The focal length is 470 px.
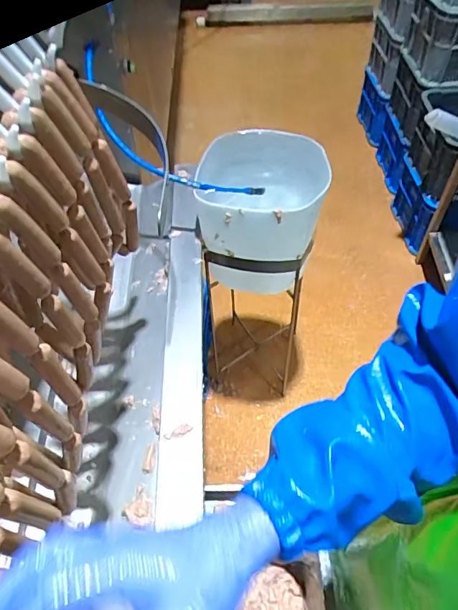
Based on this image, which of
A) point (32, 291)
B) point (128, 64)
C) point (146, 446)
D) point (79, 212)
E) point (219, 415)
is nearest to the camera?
point (32, 291)

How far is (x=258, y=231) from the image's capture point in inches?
38.30

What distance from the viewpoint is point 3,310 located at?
403 mm

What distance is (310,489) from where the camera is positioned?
308 millimetres

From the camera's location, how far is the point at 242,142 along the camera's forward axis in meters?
1.054

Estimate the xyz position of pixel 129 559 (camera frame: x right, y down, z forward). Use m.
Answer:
(-0.058, 0.148, 0.274)

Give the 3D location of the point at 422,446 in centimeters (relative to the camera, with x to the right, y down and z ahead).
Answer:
(13.5, 9.8, 32.7)

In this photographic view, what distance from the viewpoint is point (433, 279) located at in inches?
69.76

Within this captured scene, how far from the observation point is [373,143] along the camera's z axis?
2.275 m

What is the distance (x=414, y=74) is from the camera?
72.13 inches

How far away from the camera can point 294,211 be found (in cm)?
94.5

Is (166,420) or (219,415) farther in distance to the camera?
(219,415)

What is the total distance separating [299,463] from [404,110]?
6.454 feet

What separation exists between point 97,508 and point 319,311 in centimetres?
120.7

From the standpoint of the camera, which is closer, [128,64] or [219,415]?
[128,64]

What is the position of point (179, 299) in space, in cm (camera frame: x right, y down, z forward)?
(-10.1, -1.1, 95.1)

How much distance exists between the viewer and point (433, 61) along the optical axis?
1.649 metres

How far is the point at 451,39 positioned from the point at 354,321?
1021 millimetres

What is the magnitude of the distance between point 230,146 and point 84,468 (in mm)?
712

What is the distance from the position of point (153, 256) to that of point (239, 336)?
62.8 cm

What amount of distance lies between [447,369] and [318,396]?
1.173m

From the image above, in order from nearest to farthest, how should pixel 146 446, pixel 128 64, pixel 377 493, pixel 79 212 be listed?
pixel 377 493, pixel 79 212, pixel 146 446, pixel 128 64

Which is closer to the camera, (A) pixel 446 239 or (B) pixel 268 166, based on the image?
(B) pixel 268 166
